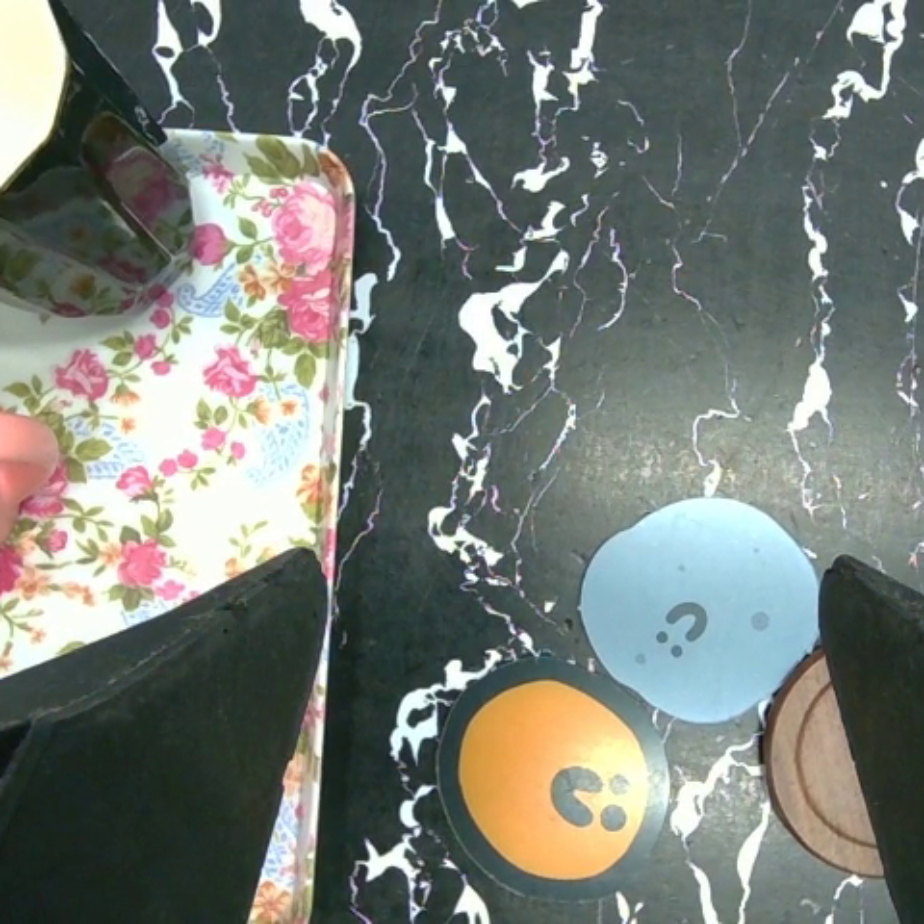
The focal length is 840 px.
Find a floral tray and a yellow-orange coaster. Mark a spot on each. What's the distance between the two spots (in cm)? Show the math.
Floral tray: at (181, 384), depth ~ 30.7 cm
Yellow-orange coaster: at (555, 794), depth ~ 30.7 cm
Offset in the image plane ~ 20.5 cm
Depth offset = 30.7 - 30.7 = 0.0 cm
Distance = sqrt(offset in the image plane**2 + depth offset**2) = sqrt(20.5**2 + 0.0**2) = 20.5 cm
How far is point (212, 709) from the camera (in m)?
0.104
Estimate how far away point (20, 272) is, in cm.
23.4
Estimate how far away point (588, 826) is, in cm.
30.7
